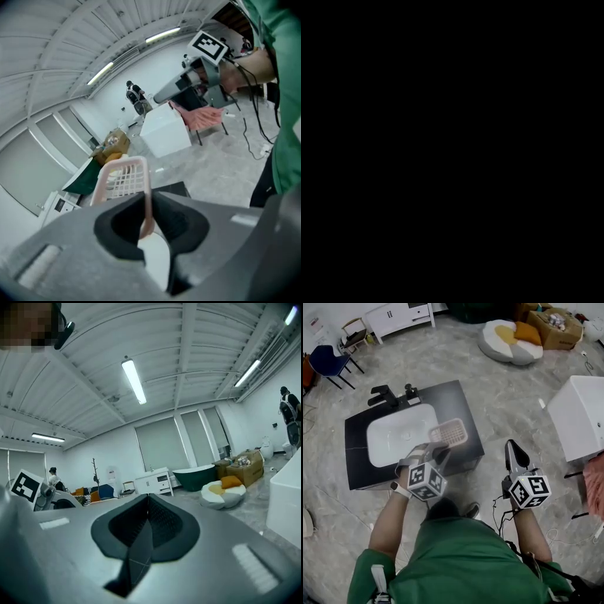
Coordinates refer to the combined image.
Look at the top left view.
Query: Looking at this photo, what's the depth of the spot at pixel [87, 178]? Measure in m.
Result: 1.990 m
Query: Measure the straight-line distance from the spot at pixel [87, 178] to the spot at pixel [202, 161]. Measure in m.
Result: 2.582 m
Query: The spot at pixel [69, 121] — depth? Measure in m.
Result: 2.560 m
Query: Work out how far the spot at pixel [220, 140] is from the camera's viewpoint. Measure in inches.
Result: 50.5 in
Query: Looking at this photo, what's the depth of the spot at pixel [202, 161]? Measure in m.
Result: 1.217 m
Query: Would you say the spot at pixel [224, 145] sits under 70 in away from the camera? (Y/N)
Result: Y
